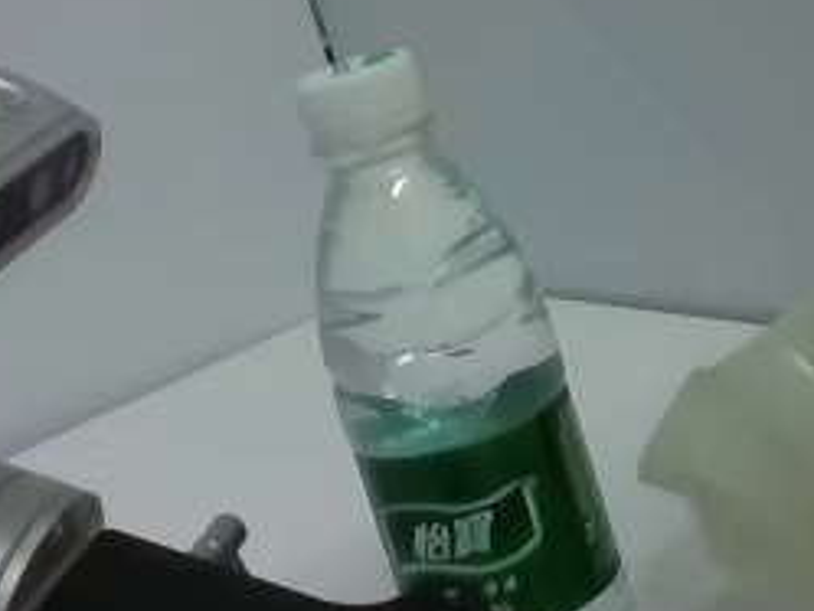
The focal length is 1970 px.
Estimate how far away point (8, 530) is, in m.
0.40
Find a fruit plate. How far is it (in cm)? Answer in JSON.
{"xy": [799, 442], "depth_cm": 57.1}
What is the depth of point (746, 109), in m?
0.75
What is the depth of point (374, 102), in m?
0.49
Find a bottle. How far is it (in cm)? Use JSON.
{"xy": [442, 351], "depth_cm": 49.8}
